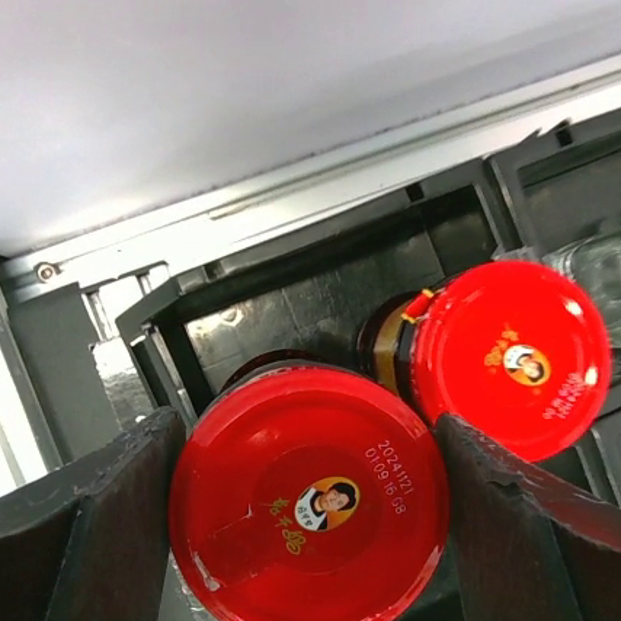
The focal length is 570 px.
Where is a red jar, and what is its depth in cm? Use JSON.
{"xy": [309, 502], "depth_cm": 12.4}
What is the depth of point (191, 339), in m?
0.30
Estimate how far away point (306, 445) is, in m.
0.12
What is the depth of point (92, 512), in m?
0.09
